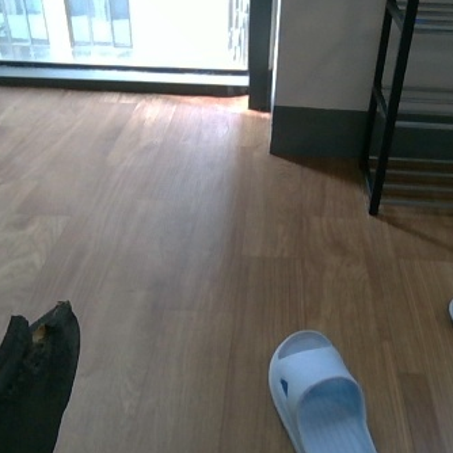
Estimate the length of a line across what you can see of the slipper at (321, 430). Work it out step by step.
Real size ≈ 9.3 cm
Endpoints: (293, 443), (365, 411)
Size in the image = √((365 − 293)² + (443 − 411)²) = 79 px
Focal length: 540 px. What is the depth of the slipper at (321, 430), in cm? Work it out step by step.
Distance = focal length × real size / size in the image = 540 × 9.3 / 79 = 63.6 cm
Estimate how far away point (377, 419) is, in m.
0.67
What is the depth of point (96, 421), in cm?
66.2
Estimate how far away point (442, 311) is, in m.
0.81
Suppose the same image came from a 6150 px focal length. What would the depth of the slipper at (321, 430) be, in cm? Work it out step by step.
Distance = focal length × real size / size in the image = 6150 × 9.3 / 79 = 724.0 cm
